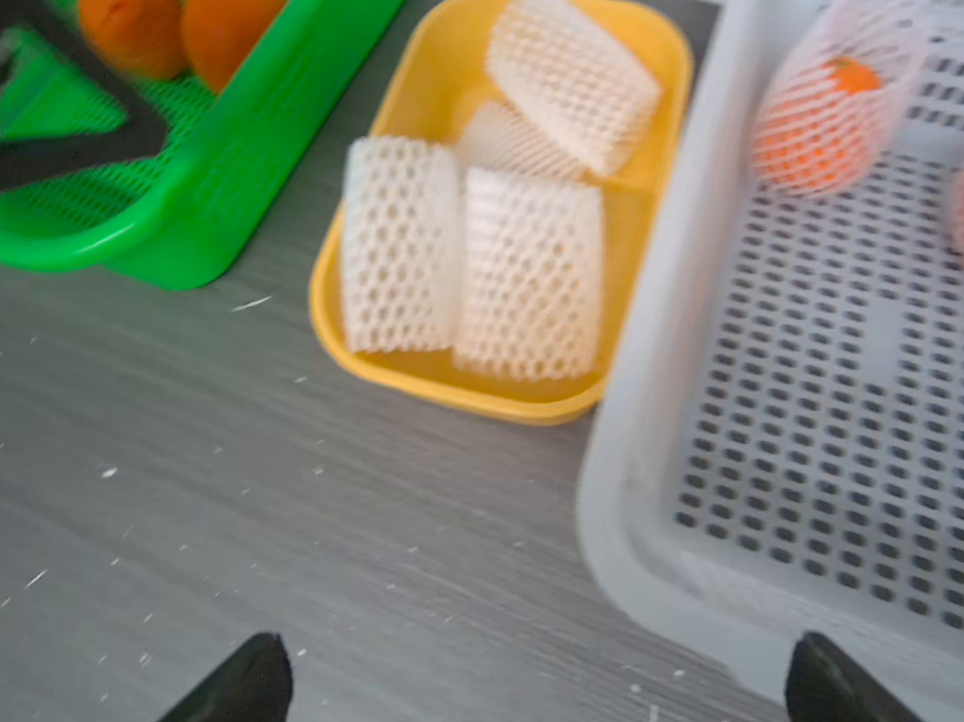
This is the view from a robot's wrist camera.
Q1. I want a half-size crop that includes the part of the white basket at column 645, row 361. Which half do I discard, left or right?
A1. left

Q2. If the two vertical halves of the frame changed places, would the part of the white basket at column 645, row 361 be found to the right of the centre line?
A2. no

